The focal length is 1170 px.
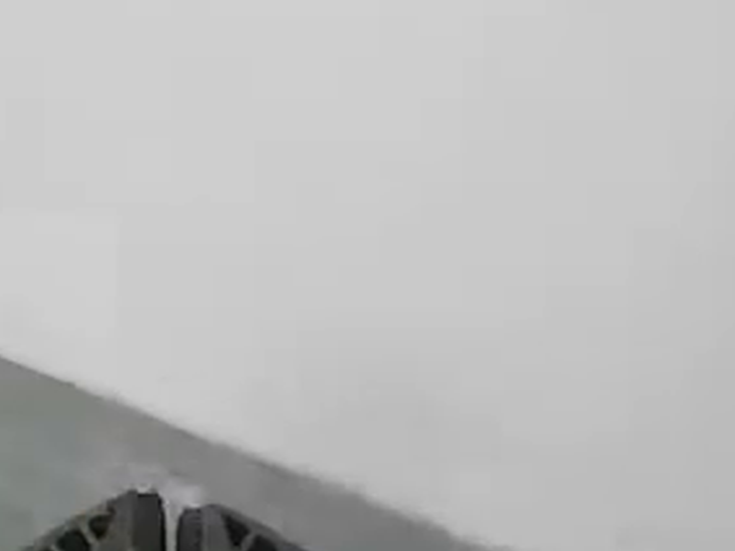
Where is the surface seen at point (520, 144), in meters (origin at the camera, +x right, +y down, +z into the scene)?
(0.061, -0.053, 0.479)

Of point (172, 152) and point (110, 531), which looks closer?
point (110, 531)

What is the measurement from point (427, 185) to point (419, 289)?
0.047 metres

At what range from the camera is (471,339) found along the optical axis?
51.5 centimetres

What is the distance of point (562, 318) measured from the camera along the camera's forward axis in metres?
0.499

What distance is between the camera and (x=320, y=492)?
19.87 inches

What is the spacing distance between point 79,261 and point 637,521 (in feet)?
0.938

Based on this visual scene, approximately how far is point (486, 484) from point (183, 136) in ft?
0.685

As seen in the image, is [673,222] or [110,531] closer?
[110,531]

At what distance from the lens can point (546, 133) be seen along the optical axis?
18.68 inches

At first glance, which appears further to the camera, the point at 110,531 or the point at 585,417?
the point at 585,417

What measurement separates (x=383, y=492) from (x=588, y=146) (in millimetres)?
188

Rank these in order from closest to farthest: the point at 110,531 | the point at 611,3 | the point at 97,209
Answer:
the point at 110,531 → the point at 611,3 → the point at 97,209

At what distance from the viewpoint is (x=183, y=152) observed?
1.730 ft

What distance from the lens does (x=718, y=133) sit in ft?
1.487

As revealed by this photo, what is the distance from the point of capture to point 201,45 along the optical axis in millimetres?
504

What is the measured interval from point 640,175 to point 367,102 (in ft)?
0.373

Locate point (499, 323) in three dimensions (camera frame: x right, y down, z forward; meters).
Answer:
(0.056, 0.021, 0.509)

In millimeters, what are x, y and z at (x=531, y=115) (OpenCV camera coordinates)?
(65, -63, 474)

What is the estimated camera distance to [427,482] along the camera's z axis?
1.773 feet

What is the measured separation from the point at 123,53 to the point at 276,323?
0.141 m

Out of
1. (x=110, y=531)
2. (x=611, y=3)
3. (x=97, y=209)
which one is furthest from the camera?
(x=97, y=209)

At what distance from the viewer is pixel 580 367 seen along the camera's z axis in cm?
50.4
